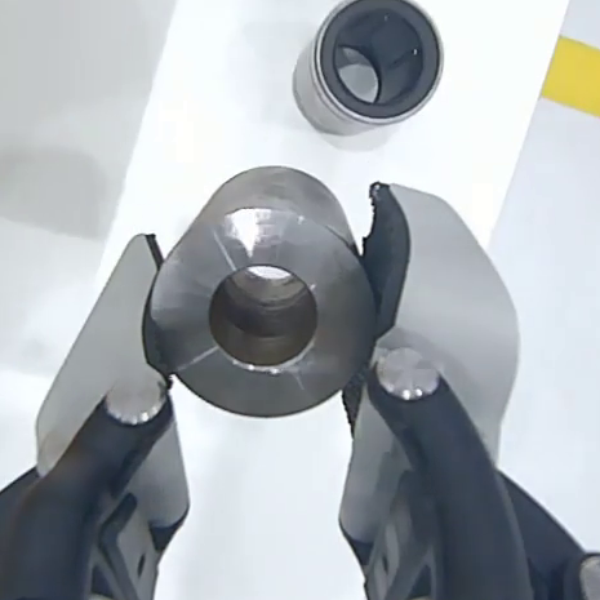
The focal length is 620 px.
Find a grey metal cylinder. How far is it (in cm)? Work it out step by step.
Position in the image: (265, 298)
Edges: (155, 330), (359, 262)
Apparent size = √((359 − 155)² + (330 − 262)²) = 215 px
Physical size ≈ 3.6 cm
Depth = focal length × physical size ÷ apparent size = 620 × 3.6 ÷ 215 = 10.4 cm
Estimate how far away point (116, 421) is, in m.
0.087
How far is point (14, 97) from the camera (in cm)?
29.8
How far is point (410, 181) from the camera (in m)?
0.317
